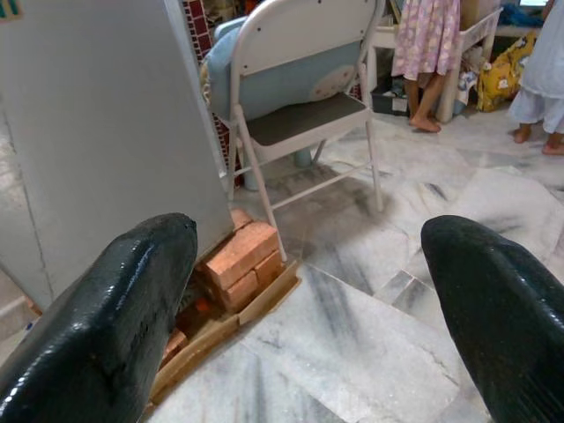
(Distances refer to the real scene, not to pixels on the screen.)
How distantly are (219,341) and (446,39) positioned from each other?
1.43 meters

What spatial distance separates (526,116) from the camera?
4.786 ft

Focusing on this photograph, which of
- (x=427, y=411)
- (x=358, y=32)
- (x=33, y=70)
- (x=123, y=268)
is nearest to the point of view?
(x=123, y=268)

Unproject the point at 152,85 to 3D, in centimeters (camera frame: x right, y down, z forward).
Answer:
(-24.8, -23.3, 67.5)

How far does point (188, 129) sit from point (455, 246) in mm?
753

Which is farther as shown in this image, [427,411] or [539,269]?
[427,411]

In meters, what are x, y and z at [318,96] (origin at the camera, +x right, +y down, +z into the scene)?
(0.110, -0.344, 1.094)

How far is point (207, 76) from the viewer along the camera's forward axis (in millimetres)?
877

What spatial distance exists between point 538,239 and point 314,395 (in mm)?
830

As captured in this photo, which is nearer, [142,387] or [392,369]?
[142,387]

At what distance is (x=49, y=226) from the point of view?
23.60 inches

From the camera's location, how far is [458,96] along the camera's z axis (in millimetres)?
1646

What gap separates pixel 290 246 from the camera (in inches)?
46.97

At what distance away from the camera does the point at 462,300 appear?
8.2 cm

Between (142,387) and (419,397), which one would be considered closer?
(142,387)

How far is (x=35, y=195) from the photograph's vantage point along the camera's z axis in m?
0.57

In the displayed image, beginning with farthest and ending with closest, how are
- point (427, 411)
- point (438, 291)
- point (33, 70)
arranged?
1. point (427, 411)
2. point (33, 70)
3. point (438, 291)

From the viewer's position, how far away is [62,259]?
24.86 inches

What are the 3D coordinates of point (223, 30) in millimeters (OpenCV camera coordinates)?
(-179, -539, 1074)

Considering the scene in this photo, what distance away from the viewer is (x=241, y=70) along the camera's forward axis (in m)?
0.85

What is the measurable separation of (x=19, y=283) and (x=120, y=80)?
38.3 cm

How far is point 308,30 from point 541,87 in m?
1.06

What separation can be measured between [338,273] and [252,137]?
1.559ft
